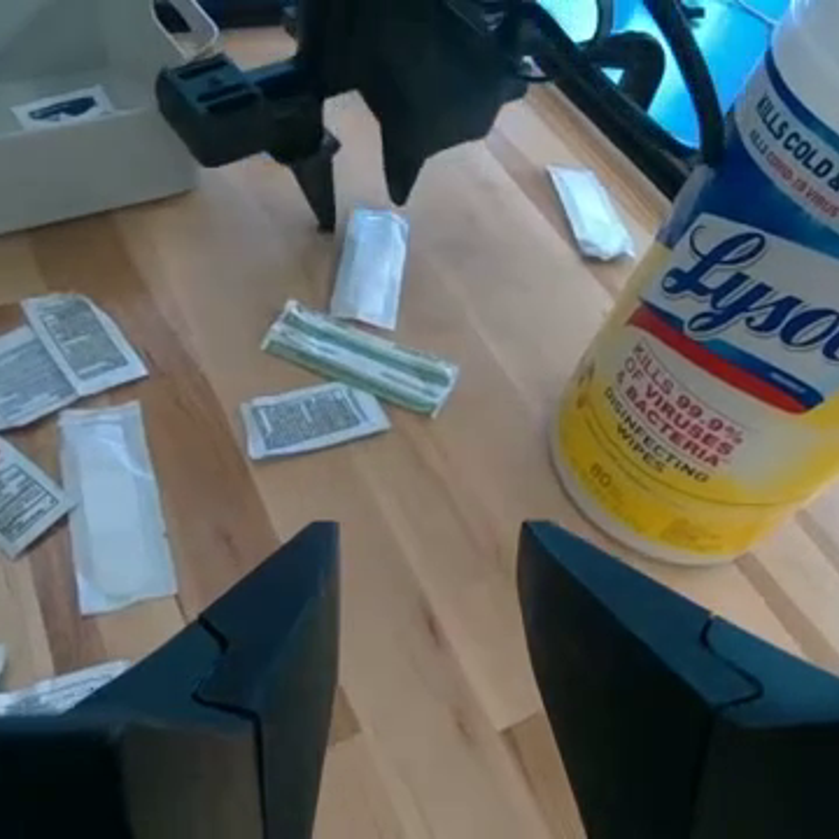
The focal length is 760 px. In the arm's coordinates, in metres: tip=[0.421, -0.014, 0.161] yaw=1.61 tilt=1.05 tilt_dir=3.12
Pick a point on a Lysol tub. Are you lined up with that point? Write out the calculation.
Lysol tub: at (786, 278)
Going straight down, the gripper lands at: (343, 810)
Offset right in the picture ≈ 0.108 m
Offset up in the picture ≈ 0.109 m
Picture right, in the arm's axes = (cos(yaw), sin(yaw)) = (cos(1.61), sin(1.61)) = (-0.039, 0.999)
Picture up, in the arm's axes = (-sin(yaw), cos(yaw)) = (-0.999, -0.039)
Move = offset right × picture right + offset up × picture up = 0.108 × (-0.039, 0.999) + 0.109 × (-0.999, -0.039) = (-0.113, 0.104) m
Target = tip + move = (0.421, -0.014) + (-0.113, 0.104) = (0.308, 0.090) m
Length of the move = √((-0.113)² + 0.104²) = 0.154 m
Lined up (within 0.02 m)? 0.154 ≥ 0.02, so no
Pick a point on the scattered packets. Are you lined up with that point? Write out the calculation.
Scattered packets: at (15, 378)
Going straight down, the gripper lands at: (343, 810)
Offset right in the picture ≈ -0.144 m
Offset up in the picture ≈ 0.157 m
Picture right, in the arm's axes = (cos(yaw), sin(yaw)) = (cos(1.61), sin(1.61)) = (-0.039, 0.999)
Picture up, in the arm's axes = (-sin(yaw), cos(yaw)) = (-0.999, -0.039)
Move = offset right × picture right + offset up × picture up = -0.144 × (-0.039, 0.999) + 0.157 × (-0.999, -0.039) = (-0.151, -0.150) m
Target = tip + move = (0.421, -0.014) + (-0.151, -0.150) = (0.270, -0.164) m
Length of the move = √((-0.151)² + (-0.150)²) = 0.213 m
Lined up (within 0.02 m)? 0.213 ≥ 0.02, so no
